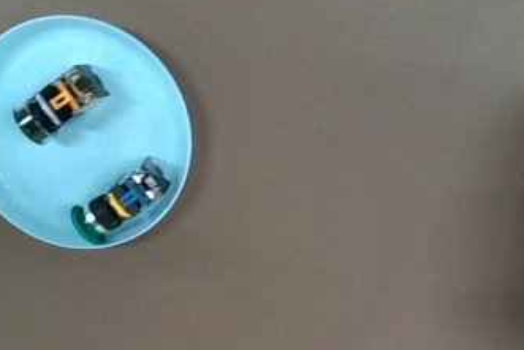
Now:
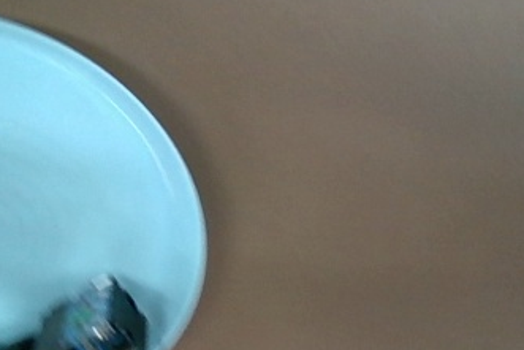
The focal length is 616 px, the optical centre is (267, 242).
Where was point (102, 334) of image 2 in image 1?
[141, 181]
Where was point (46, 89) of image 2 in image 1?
[105, 53]
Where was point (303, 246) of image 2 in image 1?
[253, 129]
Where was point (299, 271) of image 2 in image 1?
[255, 146]
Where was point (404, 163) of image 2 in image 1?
[301, 70]
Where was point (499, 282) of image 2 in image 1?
[386, 142]
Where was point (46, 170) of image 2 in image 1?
[109, 97]
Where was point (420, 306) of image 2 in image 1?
[337, 164]
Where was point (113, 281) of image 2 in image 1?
[148, 158]
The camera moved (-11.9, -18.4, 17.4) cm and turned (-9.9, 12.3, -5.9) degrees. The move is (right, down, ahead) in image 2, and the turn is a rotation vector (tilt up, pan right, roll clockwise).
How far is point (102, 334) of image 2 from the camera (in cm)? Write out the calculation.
Match in image 1: (141, 181)
Lens distortion: small
Corrected for the turn = (141, 181) rotated by (9.9, -12.3, 5.9) degrees = (1, 40)
Disparity in y = 40 - 334 = -294 px
Pixels from centre = 40 - 242 = -202 px
Depth = (focal length × move down - pixels from centre × move ahead) / disparity = (616 × (-18.4) - (-202) × 17.4) / (-294) = (-11334.4 - (-3514.8)) / (-294) = -7819.6 / (-294) = 26.6 cm
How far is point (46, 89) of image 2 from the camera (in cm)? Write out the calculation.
Match in image 1: (105, 53)
Lens distortion: small
Corrected for the turn = (105, 53) rotated by (9.9, -12.3, 5.9) degrees = (-37, -121)
Disparity in y = -121 - 89 = -210 px
Pixels from centre = -121 - 242 = -363 px
Depth = (focal length × move down - pixels from centre × move ahead) / disparity = (616 × (-18.4) - (-363) × 17.4) / (-210) = (-11334.4 - (-6316.2)) / (-210) = -5018.2 / (-210) = 23.9 cm
